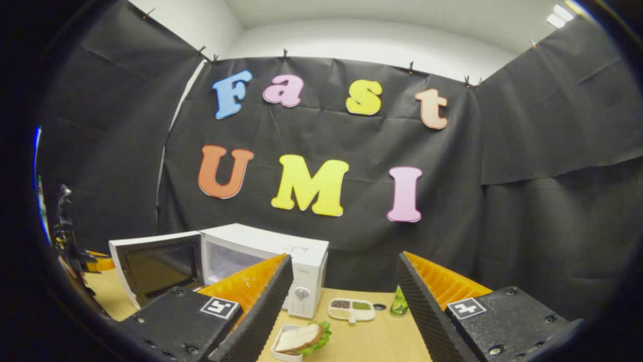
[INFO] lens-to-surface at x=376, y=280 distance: 34.2 inches
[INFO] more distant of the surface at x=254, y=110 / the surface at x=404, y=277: The surface at x=254, y=110
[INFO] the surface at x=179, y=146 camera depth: 38.2 inches
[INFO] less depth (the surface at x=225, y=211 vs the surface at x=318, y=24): The surface at x=225, y=211
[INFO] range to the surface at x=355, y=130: 39.7 inches
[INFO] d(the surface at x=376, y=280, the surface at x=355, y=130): 33.8 inches
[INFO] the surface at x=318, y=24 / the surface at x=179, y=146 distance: 74.1 inches
